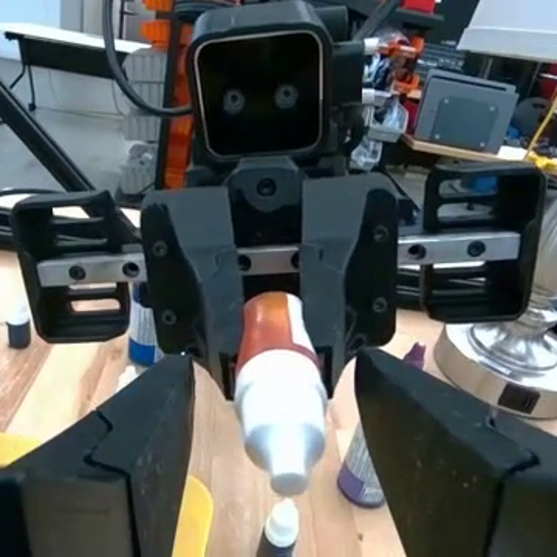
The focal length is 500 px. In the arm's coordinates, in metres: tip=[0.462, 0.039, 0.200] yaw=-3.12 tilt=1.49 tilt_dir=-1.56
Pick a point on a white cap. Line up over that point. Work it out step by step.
White cap: at (282, 399)
Where the gripper would land: (277, 365)
Offset right in the picture ~ -0.002 m
Offset up in the picture ~ -0.022 m
Picture right, in the arm's axes = (cos(yaw), sin(yaw)) = (cos(-3.12), sin(-3.12)) = (-1.000, -0.022)
Picture up, in the arm's axes = (-sin(yaw), cos(yaw)) = (0.022, -1.000)
Move = offset right * picture right + offset up * picture up = -0.002 * (-1.000, -0.022) + (-0.022) * (0.022, -1.000) = (0.002, 0.022) m
New position = tip + move = (0.462, 0.039) + (0.002, 0.022) = (0.464, 0.061) m
Distance to move = sqrt(0.002**2 + 0.022**2) = 0.022 m
Lined up already (within 0.02 m)? 0.022 >= 0.02, so no
